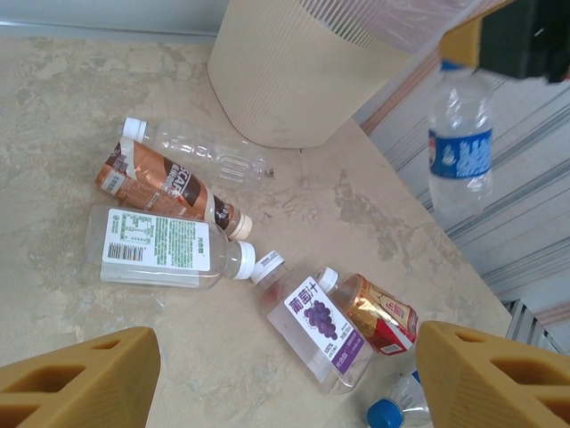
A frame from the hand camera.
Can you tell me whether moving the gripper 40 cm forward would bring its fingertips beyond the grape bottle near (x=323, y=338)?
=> Yep
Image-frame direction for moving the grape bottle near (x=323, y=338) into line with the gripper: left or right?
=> left
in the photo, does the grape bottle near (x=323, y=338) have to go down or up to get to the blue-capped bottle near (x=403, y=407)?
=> down
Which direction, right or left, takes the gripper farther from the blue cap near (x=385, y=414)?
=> left
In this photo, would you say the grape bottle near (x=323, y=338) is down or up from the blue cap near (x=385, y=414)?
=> up
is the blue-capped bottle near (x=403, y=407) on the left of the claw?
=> Nope
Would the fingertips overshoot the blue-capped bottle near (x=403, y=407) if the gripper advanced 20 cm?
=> Yep
